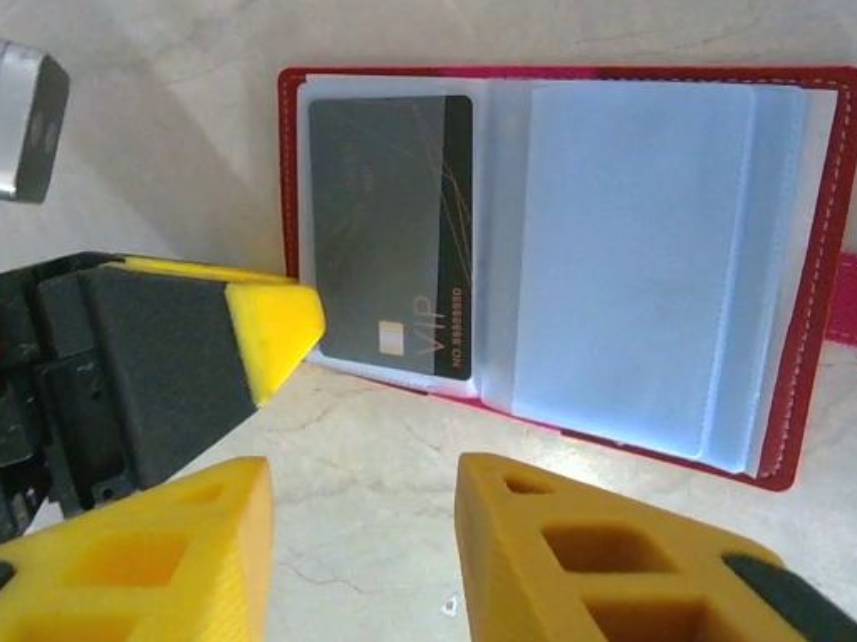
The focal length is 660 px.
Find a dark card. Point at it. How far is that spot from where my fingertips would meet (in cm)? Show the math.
Where the fingertips would meet: pixel (362, 492), depth ≈ 9.3 cm
Dark card: pixel (389, 242), depth ≈ 20.2 cm
Ahead = object depth − fingertip depth = 20.2 − 9.3 = 10.9 cm
Right of the fingertips ≈ 1.0 cm
Down from the fingertips ≈ -3.6 cm
Total distance = √(ahead² + right² + down²) = √(10.9² + 1.0² + (-3.6)²) = 11.5 cm
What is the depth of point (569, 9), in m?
0.173
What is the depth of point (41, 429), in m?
0.160
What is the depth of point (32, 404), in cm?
15.9
